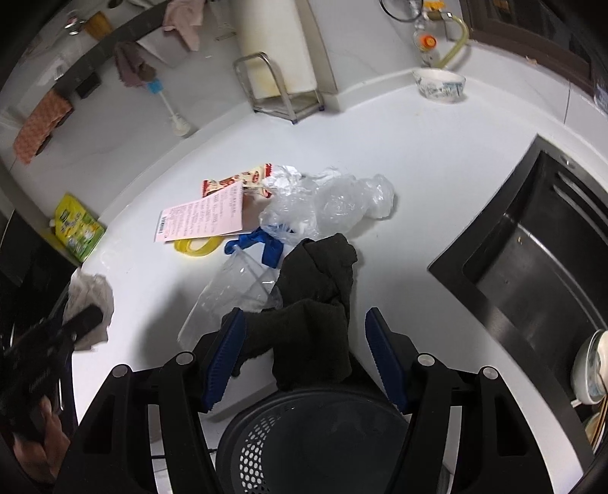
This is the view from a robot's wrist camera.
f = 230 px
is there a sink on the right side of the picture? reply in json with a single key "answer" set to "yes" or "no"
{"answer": "yes"}

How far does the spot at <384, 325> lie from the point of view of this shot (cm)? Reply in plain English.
Close to 10 centimetres.

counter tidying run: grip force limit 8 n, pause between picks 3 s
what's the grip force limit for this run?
8 n

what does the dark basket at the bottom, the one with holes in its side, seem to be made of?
it looks like it's made of plastic.

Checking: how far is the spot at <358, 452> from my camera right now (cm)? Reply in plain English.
The camera is 12 centimetres from the spot at <358, 452>.

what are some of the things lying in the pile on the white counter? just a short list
dark cloth, clear plastic, printed paper, yellow ring

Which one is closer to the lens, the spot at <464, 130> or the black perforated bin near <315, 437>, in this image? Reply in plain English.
Closer: the black perforated bin near <315, 437>

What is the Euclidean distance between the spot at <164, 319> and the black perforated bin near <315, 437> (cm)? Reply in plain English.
That's roughly 21 centimetres.

